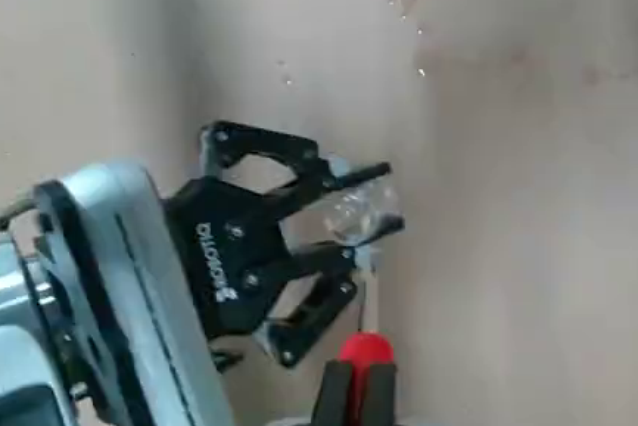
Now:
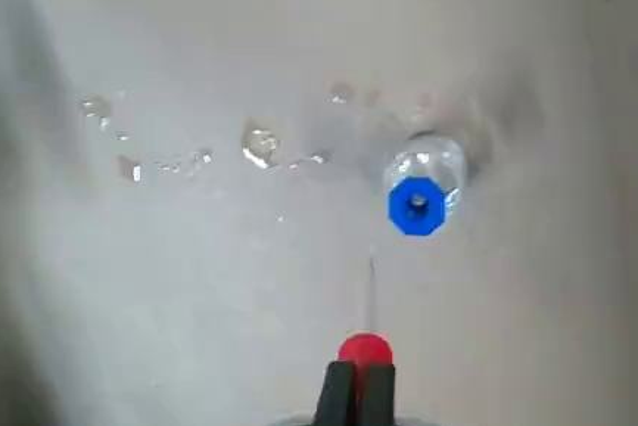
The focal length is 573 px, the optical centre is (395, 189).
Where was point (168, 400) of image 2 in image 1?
[412, 319]
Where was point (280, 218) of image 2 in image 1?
[591, 138]
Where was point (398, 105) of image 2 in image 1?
out of view
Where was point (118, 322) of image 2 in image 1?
hidden
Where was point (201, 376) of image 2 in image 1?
[454, 300]
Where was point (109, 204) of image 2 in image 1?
[396, 101]
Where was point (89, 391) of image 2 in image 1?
hidden
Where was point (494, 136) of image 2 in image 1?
out of view
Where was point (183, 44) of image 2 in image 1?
out of view
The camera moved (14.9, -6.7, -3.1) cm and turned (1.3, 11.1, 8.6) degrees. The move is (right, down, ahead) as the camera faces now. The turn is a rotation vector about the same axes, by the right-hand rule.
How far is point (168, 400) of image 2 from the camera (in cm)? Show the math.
Match in image 1: (412, 319)
Lens distortion: small
Without the rotation = (412, 319) rotated by (-1.3, -11.1, -8.6) degrees = (321, 338)
Shift in x = 321 - 168 = 153 px
Pixels from centre = 321 - 395 = -74 px
Depth = (focal length * move right - pixels from centre * move ahead) / shift = (573 * 14.9 - (-74) * (-3.1)) / 153 = (8537.7 - 229.4) / 153 = 8308.3 / 153 = 54.3 cm
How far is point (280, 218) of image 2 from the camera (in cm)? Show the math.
Match in image 1: (591, 138)
Lens distortion: small
Without the rotation = (591, 138) rotated by (-1.3, -11.1, -8.6) degrees = (465, 134)
Shift in x = 465 - 280 = 185 px
Pixels from centre = 465 - 395 = 70 px
Depth = (focal length * move right - pixels from centre * move ahead) / shift = (573 * 14.9 - 70 * (-3.1)) / 185 = (8537.7 - (-217)) / 185 = 8754.7 / 185 = 47.3 cm
